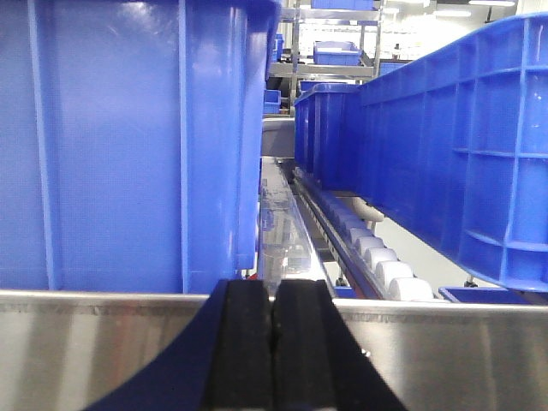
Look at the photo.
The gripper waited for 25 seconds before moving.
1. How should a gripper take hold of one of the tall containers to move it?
It should grip the container firmly by its rim or edge and keep it level while moving it.
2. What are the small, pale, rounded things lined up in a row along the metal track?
They look like the rollers or wheels of a conveyor track.
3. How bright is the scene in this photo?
Brightly lit
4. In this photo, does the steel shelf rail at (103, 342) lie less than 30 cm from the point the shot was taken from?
yes
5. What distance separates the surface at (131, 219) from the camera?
21.4 cm
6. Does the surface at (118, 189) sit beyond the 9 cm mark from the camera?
yes
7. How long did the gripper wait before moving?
The gripper waited for 25 seconds.
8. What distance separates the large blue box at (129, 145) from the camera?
20.5 cm
